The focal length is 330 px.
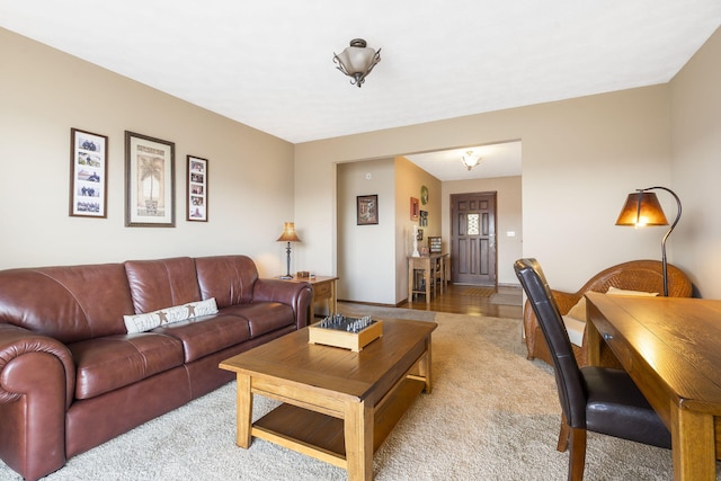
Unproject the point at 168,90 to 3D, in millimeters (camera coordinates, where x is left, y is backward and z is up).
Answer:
(1704, -2896, 1329)

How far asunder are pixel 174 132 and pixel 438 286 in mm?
5086

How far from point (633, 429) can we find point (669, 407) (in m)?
0.45

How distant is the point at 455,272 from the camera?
7.36 meters

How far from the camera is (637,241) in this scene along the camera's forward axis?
9.29ft

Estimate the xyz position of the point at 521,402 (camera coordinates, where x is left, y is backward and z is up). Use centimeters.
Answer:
(-100, -204, -101)

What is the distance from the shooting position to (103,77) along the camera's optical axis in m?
2.50

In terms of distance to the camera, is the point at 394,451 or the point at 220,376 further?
the point at 220,376

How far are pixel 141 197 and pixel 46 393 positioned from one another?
1757 millimetres

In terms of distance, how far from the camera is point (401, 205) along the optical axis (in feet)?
17.1

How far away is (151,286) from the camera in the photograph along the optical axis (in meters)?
2.44

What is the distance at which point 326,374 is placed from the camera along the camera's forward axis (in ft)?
4.72

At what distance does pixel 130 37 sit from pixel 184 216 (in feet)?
4.84

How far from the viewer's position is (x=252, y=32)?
2068mm

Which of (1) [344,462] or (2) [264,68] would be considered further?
(2) [264,68]

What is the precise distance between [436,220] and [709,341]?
242 inches

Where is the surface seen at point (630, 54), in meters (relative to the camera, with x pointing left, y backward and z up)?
(-1.94, -2.34, 1.33)

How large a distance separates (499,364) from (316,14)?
2.80m

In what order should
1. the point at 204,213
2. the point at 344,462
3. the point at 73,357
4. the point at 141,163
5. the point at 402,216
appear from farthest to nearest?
the point at 402,216, the point at 204,213, the point at 141,163, the point at 73,357, the point at 344,462

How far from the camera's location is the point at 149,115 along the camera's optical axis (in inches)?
110

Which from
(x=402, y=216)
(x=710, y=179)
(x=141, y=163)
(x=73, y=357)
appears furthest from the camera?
(x=402, y=216)

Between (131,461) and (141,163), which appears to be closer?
(131,461)

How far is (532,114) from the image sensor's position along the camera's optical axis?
126 inches
